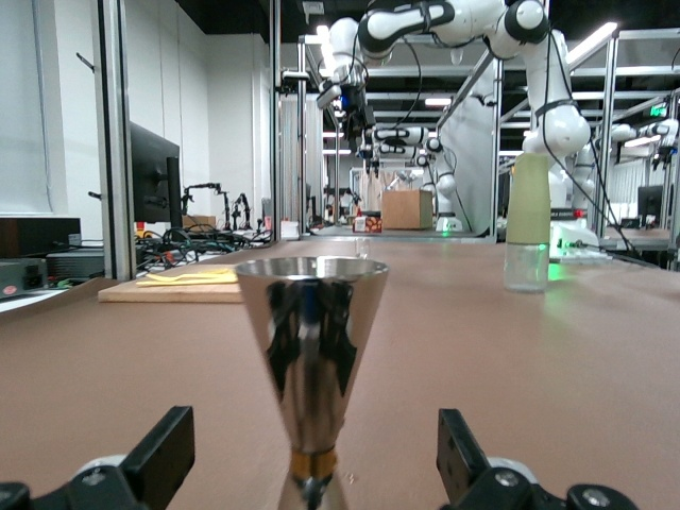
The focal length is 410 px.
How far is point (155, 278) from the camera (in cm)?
67.7
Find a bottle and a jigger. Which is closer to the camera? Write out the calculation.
Bottle: at (527, 238), depth ~ 68.1 cm
Jigger: at (312, 305), depth ~ 13.3 cm
Depths: 13.3 < 68.1
Closer to the camera: jigger
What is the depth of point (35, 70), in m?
2.91
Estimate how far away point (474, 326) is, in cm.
48.6
